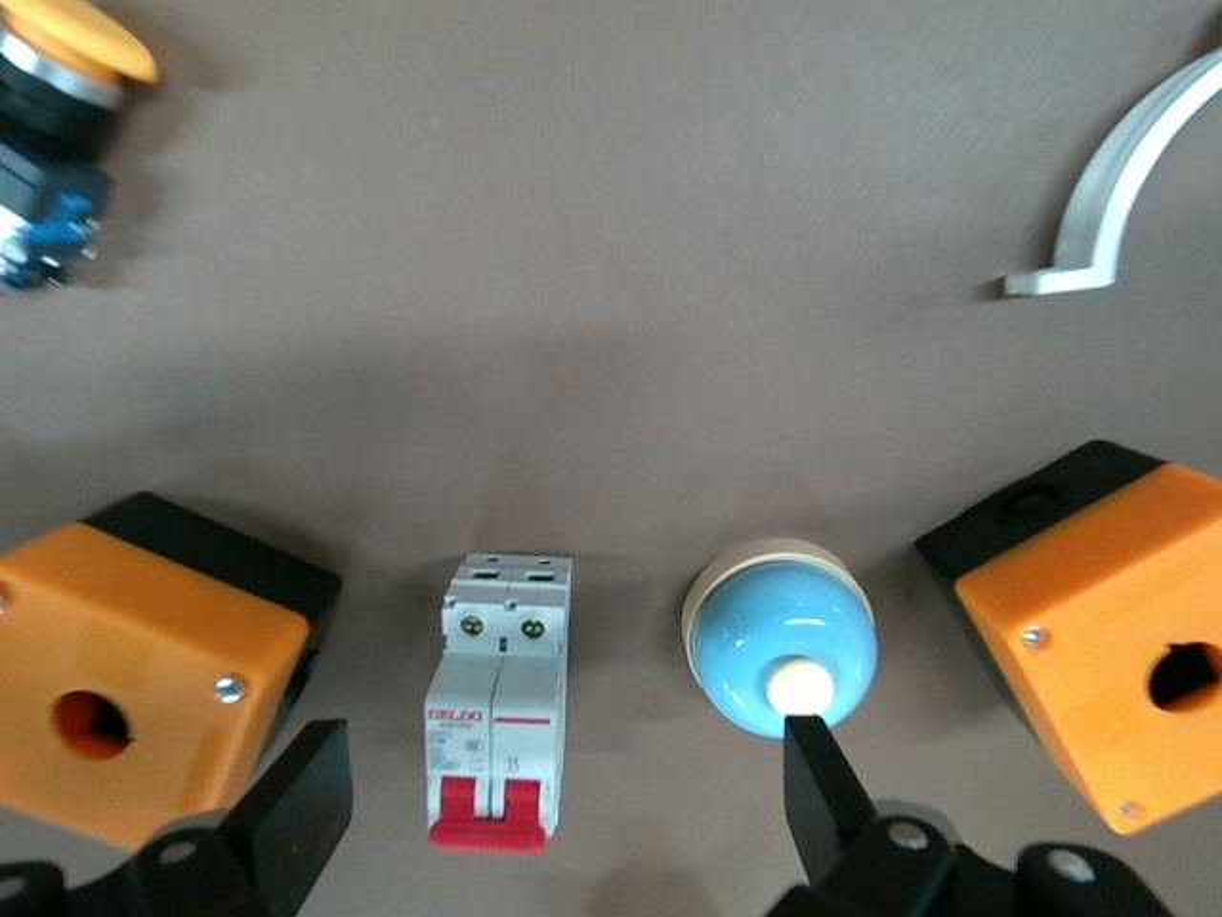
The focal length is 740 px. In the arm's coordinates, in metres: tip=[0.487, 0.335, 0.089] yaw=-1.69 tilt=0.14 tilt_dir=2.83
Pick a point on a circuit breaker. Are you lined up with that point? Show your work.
Circuit breaker: pixel (497, 692)
Spot straight below the gripper: (589, 564)
Gap right in the image ≈ -0.022 m
Gap up in the image ≈ -0.012 m
Image right, in the arm's axes = (cos(yaw), sin(yaw)) = (cos(-1.69), sin(-1.69)) = (-0.119, -0.993)
Image up, in the arm's axes = (-sin(yaw), cos(yaw)) = (0.993, -0.119)
Move = gap right * image right + gap up * image up = -0.022 * (-0.119, -0.993) + (-0.012) * (0.993, -0.119) = (-0.009, 0.023) m
Goal = tip + move = (0.487, 0.335) + (-0.009, 0.023) = (0.478, 0.358) m
Distance to move = sqrt((-0.009)^2 + 0.023^2) = 0.025 m
Lined up (within 0.02 m)? 0.025 >= 0.02, so no
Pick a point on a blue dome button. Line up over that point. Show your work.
Blue dome button: pixel (781, 639)
Spot straight below the gripper: (589, 564)
Gap right in the image ≈ 0.059 m
Gap up in the image ≈ -0.009 m
Image right, in the arm's axes = (cos(yaw), sin(yaw)) = (cos(-1.69), sin(-1.69)) = (-0.119, -0.993)
Image up, in the arm's axes = (-sin(yaw), cos(yaw)) = (0.993, -0.119)
Move = gap right * image right + gap up * image up = 0.059 * (-0.119, -0.993) + (-0.009) * (0.993, -0.119) = (-0.016, -0.058) m
Goal = tip + move = (0.487, 0.335) + (-0.016, -0.058) = (0.471, 0.277) m
Distance to move = sqrt((-0.016)^2 + (-0.058)^2) = 0.060 m
Lined up before moving (within 0.02 m)? 0.060 >= 0.02, so no
